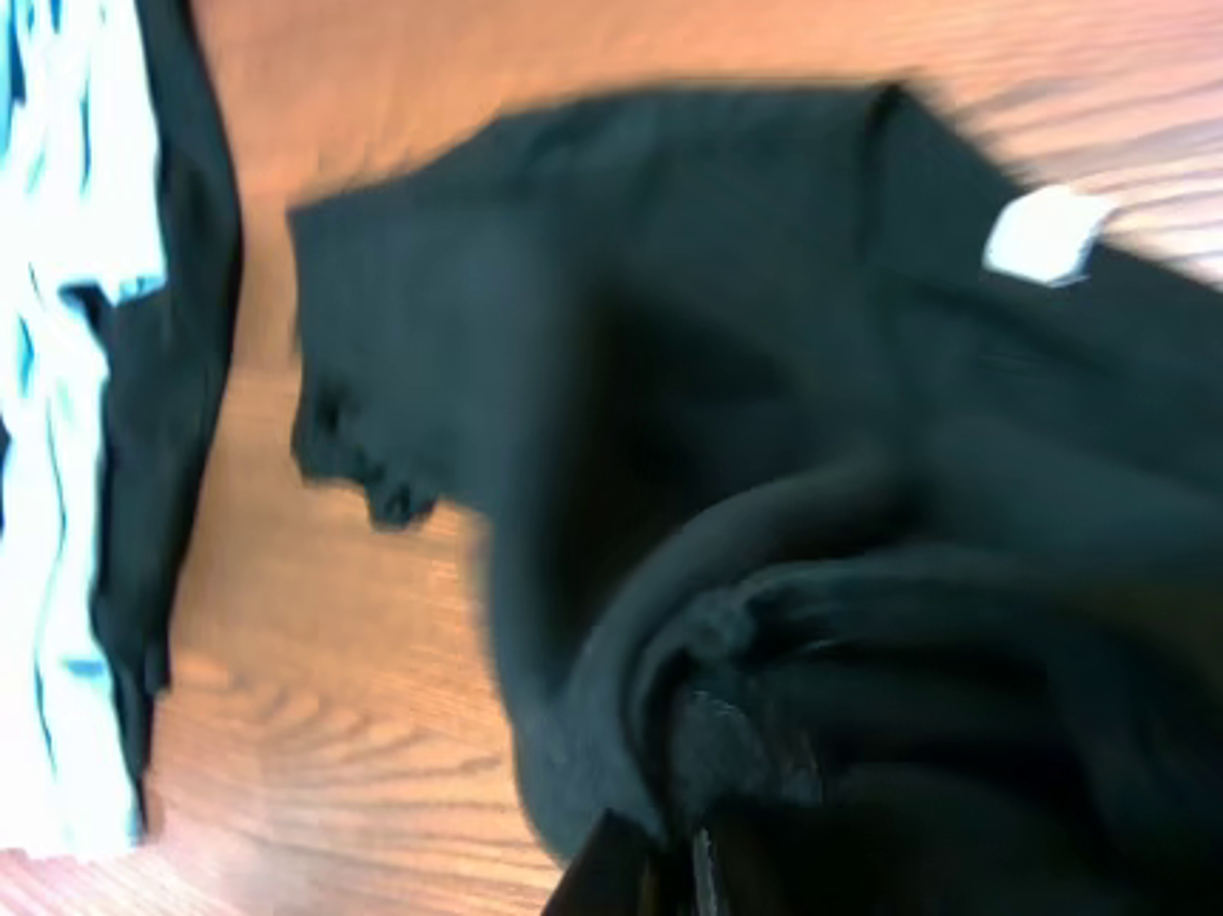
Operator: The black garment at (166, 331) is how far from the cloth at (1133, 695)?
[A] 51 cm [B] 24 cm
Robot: A
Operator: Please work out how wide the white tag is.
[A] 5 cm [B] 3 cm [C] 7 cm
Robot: B
